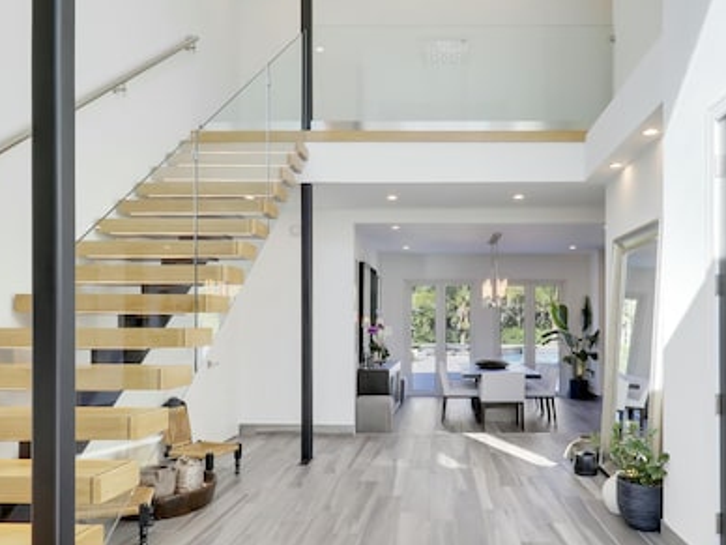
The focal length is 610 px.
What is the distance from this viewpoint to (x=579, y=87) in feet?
19.6

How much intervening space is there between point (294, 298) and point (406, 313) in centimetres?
501

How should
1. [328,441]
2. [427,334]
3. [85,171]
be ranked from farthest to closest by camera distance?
[427,334] > [328,441] > [85,171]

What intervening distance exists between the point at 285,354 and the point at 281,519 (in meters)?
3.36

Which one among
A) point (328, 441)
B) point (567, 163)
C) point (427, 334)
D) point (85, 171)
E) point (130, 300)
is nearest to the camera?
point (130, 300)

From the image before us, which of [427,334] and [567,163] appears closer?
[567,163]

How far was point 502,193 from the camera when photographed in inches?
256

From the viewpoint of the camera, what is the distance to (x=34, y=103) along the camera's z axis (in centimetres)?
220

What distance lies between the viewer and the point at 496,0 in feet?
26.9

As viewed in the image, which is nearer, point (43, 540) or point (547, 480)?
point (43, 540)

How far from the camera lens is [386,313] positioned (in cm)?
1217

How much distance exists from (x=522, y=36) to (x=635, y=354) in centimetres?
336

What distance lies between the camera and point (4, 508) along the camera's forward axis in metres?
2.76

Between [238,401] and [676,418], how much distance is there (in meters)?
5.32

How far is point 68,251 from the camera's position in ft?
7.16

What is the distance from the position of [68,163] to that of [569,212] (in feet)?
20.4

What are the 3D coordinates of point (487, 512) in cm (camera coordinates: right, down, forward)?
(89, 171, 418)

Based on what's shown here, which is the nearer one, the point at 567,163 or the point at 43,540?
the point at 43,540

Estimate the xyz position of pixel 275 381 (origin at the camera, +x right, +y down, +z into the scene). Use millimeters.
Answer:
(-1032, 1324, 7473)

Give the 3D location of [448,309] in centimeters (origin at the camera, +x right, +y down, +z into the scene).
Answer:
(175, 77, 1227)

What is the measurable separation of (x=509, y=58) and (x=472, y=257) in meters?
6.38

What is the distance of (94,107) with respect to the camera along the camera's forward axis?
5.04m

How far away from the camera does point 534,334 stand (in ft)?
39.6
